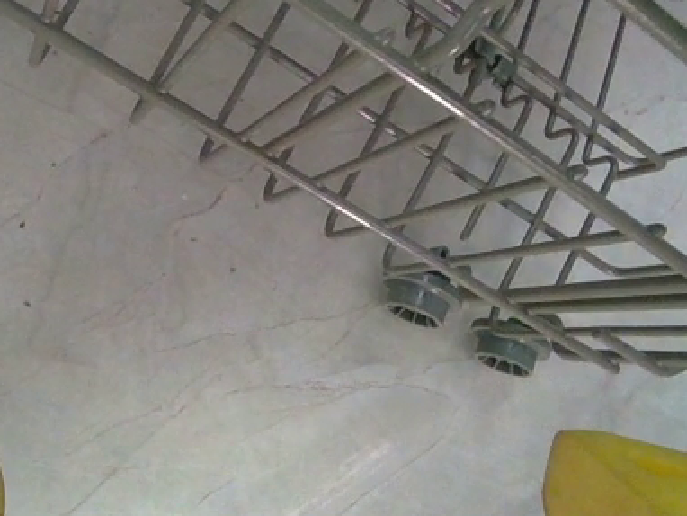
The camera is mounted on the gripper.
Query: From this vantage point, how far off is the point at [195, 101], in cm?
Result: Maybe 29.5 centimetres.
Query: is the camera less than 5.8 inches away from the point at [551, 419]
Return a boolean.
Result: False
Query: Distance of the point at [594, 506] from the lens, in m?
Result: About 0.087 metres from the camera.
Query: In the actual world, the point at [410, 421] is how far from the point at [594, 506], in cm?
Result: About 24.6 centimetres.
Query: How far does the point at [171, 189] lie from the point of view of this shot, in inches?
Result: 11.3 inches or so.
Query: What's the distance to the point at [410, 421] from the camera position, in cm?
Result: Depth: 32.9 centimetres.
